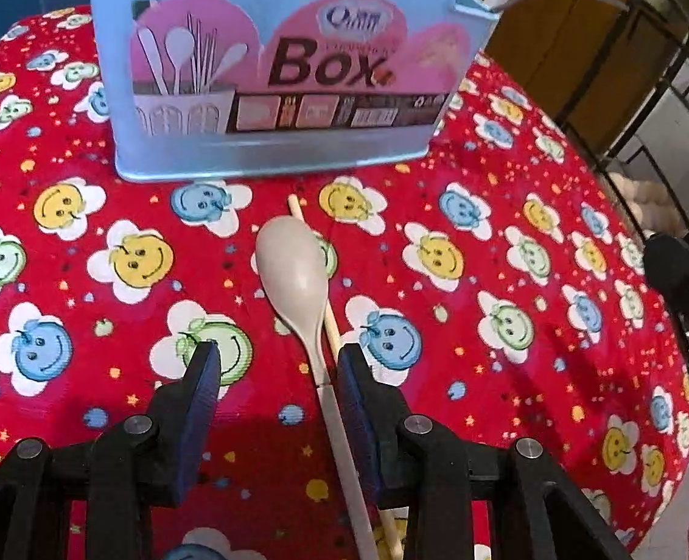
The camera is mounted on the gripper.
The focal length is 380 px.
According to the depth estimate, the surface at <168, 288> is 14.2 centimeters from the camera.
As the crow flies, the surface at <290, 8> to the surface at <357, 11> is 2.7 centimeters.
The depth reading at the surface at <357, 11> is 11.8 centimeters.
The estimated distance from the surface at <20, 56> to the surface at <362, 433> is 36.8 centimeters.
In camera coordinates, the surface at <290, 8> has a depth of 10.9 centimeters.
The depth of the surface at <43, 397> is 10.3 centimeters.
